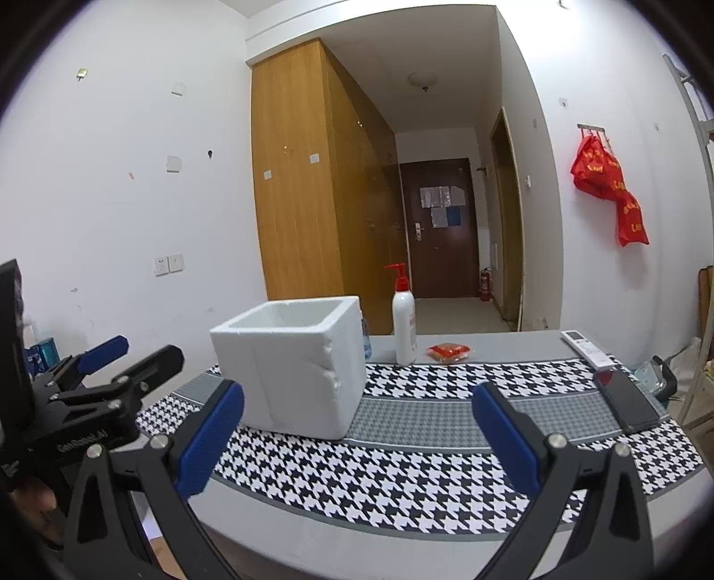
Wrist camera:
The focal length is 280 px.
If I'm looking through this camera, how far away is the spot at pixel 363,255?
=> 2.035 m
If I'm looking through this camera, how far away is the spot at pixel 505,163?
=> 2.223 m
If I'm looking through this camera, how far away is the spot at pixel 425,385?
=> 0.449 m
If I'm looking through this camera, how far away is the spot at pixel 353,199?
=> 1.847 m
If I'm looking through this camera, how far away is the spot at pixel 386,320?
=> 2.655 m
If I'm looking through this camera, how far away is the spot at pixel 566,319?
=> 1.151 m
